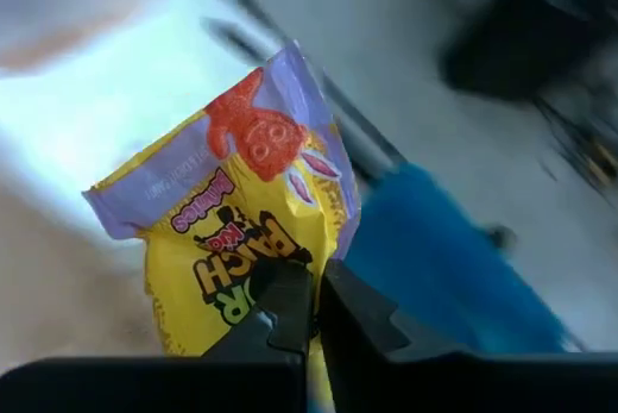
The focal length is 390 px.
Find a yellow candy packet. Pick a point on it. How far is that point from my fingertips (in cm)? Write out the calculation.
Where the fingertips would meet: at (322, 278), depth ~ 10.9 cm
Yellow candy packet: at (233, 195), depth ~ 10.6 cm
Forward = object depth - fingertip depth = 10.6 - 10.9 = -0.3 cm
Right of the fingertips ~ -2.4 cm
Down from the fingertips ~ -2.3 cm
Total distance = sqrt(forward**2 + right**2 + down**2) = sqrt((-0.3)**2 + (-2.4)**2 + (-2.3)**2) = 3.3 cm
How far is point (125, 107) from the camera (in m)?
0.313
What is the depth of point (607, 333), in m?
1.768
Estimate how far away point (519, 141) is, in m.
2.200
